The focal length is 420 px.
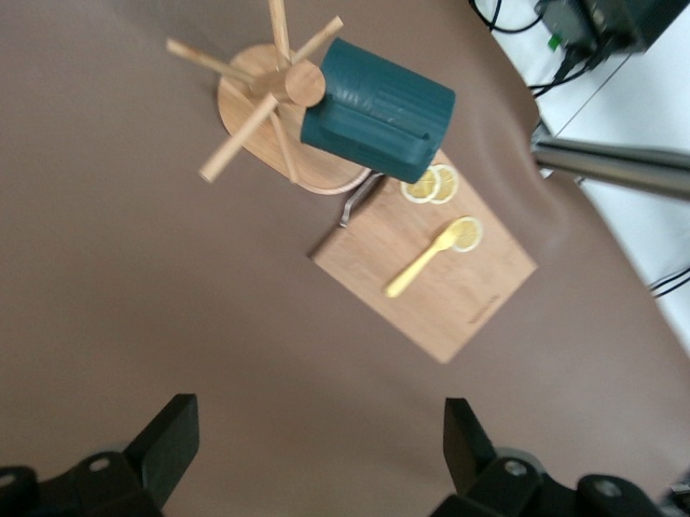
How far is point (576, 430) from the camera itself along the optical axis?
39.23 inches

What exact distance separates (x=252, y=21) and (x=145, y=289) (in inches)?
14.09

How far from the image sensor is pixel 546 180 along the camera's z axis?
685 mm

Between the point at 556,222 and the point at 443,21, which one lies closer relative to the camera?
the point at 443,21

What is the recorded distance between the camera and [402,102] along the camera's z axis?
265mm

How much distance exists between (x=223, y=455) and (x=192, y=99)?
21.58 inches

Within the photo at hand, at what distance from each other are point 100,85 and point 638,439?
1.41 metres

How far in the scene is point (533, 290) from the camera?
77.7 cm

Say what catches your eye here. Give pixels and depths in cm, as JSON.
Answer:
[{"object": "cup", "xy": [376, 109], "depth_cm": 26.4}]

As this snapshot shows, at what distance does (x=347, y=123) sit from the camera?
0.27 metres

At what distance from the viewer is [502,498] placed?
9.3cm

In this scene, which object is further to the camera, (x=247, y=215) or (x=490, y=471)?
(x=247, y=215)

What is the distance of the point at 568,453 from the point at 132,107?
1.16 metres

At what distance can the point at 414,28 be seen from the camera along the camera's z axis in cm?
53.7

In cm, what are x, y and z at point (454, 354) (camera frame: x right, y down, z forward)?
(19.6, 17.0, 77.1)

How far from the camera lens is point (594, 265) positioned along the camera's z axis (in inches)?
31.76

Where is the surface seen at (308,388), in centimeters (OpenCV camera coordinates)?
(-6.6, 20.8, 69.5)

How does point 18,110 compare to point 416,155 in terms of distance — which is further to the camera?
point 18,110
